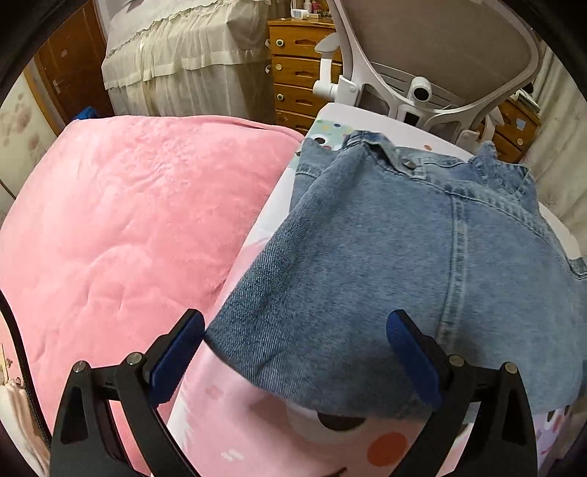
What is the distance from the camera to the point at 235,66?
735mm

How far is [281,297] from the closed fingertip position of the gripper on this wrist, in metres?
0.009

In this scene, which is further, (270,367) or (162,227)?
(162,227)

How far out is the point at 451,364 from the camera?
0.061 meters

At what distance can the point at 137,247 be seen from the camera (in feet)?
1.115

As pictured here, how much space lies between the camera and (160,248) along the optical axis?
337 mm

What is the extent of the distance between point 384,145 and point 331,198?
3.76 inches

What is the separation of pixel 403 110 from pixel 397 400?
1.767ft

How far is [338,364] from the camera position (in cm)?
11.9

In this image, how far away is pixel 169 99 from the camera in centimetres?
96.7

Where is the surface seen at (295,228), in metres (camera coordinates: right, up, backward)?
(0.002, 0.013, -0.144)

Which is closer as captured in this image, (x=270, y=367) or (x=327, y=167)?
(x=270, y=367)

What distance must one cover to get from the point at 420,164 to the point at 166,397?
0.928ft

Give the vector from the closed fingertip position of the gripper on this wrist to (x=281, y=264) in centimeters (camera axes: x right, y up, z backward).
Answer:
(-0.6, 2.6, -0.3)

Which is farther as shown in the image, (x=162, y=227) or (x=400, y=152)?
(x=162, y=227)

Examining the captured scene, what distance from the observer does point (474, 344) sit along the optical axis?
0.333 ft

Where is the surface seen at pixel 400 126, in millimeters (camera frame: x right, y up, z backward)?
(159, 180, -270)

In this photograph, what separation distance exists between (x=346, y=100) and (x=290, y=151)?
26.4cm

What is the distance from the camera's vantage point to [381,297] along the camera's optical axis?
0.136m

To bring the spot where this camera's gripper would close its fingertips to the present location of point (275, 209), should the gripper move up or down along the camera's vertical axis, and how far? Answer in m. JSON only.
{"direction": "up", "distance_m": 0.071}

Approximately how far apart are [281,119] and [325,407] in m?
1.216

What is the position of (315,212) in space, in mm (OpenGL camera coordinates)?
(16, 25, -155)

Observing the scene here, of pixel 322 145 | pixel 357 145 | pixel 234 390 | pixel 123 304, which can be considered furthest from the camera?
pixel 123 304

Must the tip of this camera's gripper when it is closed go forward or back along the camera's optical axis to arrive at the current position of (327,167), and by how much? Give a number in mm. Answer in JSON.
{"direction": "forward", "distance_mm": 49}

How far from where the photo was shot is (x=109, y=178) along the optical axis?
0.419m

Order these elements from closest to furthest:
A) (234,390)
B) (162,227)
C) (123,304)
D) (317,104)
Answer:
(234,390) < (123,304) < (162,227) < (317,104)

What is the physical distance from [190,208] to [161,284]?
0.453 feet
